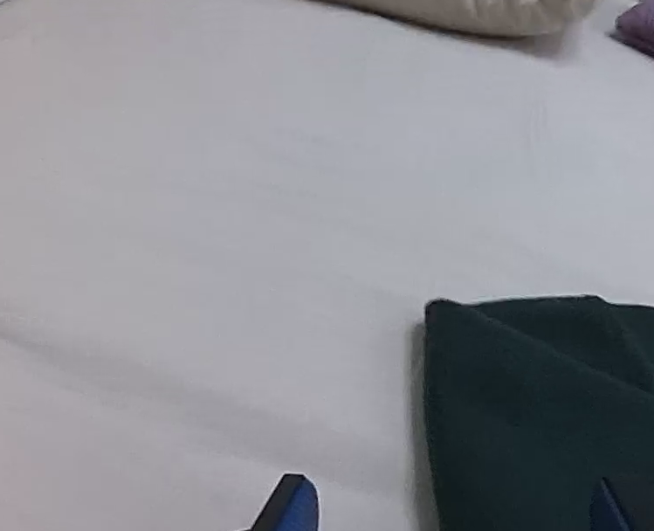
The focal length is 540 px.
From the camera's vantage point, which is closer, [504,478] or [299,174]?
[504,478]

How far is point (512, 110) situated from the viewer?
38.0cm

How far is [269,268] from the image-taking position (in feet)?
0.743

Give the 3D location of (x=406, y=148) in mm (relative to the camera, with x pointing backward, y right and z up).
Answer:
(-311, 45, 70)

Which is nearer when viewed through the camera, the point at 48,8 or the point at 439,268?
the point at 439,268

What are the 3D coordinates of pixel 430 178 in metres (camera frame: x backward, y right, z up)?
(-0.290, 0.055, 0.049)

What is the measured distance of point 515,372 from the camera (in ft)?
0.571

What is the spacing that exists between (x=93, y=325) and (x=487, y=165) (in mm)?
235

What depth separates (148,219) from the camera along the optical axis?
0.243 m

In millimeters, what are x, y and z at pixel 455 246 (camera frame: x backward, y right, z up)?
(-251, 61, 9)

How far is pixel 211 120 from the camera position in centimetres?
31.3

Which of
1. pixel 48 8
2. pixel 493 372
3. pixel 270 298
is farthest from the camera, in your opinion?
pixel 48 8

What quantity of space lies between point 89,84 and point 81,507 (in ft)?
0.988

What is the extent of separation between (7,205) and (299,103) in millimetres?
189

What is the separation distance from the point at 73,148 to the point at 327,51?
21.6 cm

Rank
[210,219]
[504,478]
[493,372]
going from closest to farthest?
[504,478]
[493,372]
[210,219]

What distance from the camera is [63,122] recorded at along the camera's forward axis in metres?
0.305

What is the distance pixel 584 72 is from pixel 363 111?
0.297 metres

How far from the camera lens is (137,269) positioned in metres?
0.220

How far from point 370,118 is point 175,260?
0.554ft

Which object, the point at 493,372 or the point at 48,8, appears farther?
the point at 48,8

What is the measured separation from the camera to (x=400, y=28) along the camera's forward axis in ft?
1.569

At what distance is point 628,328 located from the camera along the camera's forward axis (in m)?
0.211
